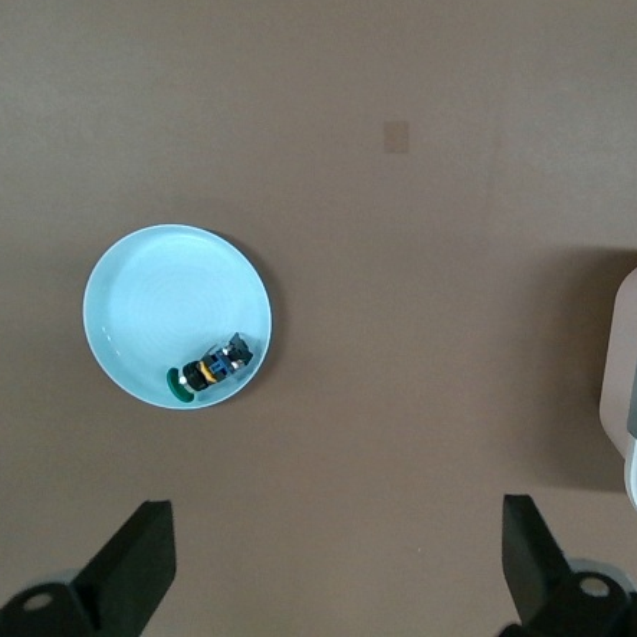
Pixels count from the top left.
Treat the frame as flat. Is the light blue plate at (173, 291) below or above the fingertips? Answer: above
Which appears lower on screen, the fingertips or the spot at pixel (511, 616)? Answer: the spot at pixel (511, 616)
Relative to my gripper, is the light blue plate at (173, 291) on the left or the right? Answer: left
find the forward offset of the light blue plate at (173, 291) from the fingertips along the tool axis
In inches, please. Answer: approx. 15.4 in
